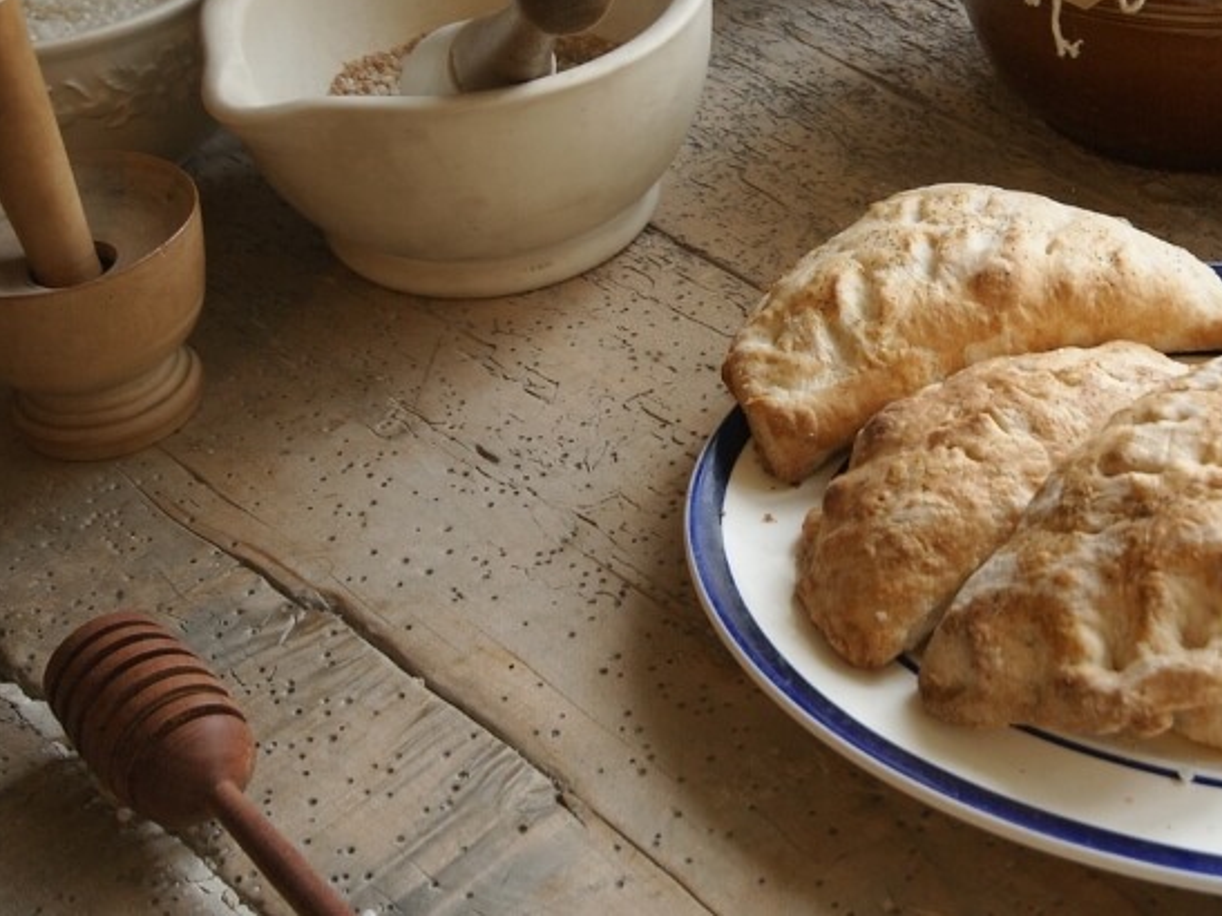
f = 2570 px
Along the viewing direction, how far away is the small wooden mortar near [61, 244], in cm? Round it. 76 centimetres
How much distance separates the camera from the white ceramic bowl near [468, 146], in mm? 790 millimetres
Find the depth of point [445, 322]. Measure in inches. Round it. 34 inches
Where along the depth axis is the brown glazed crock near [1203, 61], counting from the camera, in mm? 857 millimetres
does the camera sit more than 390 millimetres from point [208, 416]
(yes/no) Yes
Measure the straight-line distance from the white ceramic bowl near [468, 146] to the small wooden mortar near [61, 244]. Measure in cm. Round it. 12 centimetres
